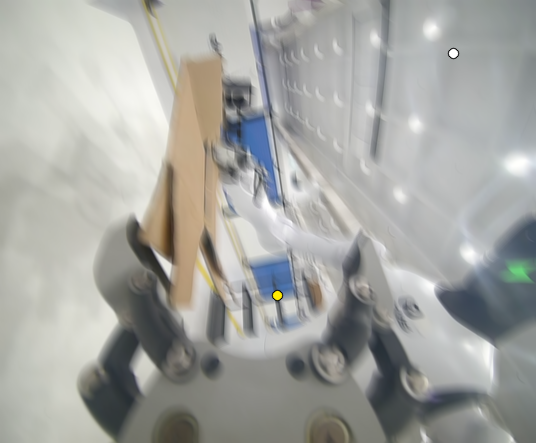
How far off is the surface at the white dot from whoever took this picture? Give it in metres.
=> 2.39 m.
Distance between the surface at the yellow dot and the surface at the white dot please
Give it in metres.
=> 3.97 m.
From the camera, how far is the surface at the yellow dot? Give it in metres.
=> 2.17 m.
